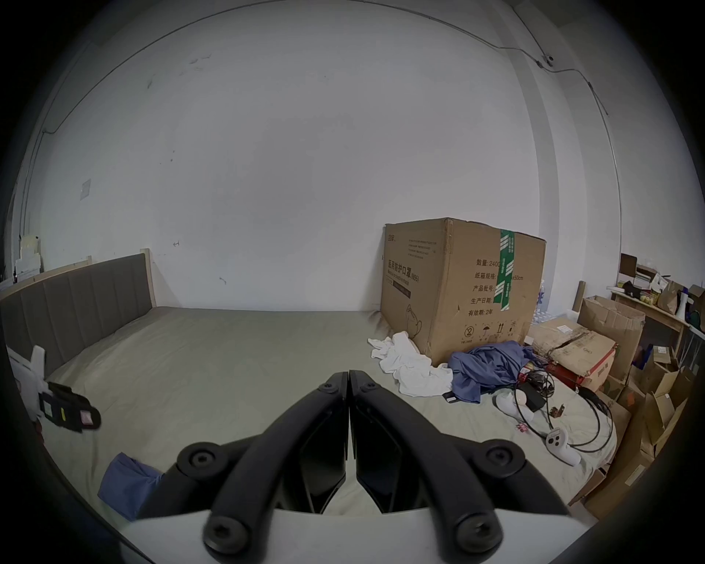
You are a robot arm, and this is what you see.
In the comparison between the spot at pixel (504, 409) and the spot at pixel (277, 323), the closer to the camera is the spot at pixel (504, 409).
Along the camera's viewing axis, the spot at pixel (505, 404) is 16 inches out.
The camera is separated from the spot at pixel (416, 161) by 42 inches.
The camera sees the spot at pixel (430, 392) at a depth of 20 inches.
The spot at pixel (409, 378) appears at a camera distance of 22 inches.
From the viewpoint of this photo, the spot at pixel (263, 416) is 16 inches away.
